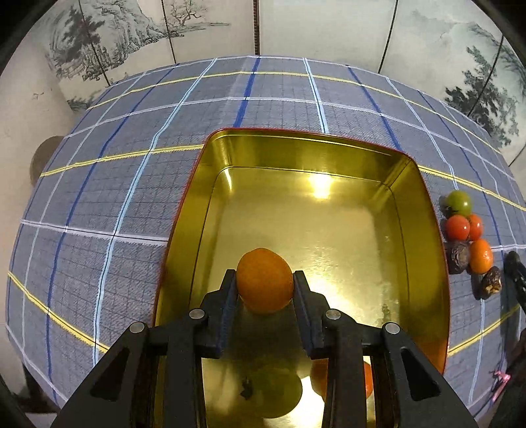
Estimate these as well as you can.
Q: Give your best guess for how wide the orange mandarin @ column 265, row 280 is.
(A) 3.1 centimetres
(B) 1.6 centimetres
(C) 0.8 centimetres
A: (A) 3.1 centimetres
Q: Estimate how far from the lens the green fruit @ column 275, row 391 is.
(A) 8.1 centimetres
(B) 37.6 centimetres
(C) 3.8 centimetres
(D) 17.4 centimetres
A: (A) 8.1 centimetres
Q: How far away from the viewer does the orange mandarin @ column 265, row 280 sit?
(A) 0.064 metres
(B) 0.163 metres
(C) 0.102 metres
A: (C) 0.102 metres
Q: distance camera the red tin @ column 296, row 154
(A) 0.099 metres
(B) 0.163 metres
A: (B) 0.163 metres
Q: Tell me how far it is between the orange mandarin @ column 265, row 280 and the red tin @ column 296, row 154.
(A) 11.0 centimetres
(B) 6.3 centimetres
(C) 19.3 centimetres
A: (A) 11.0 centimetres
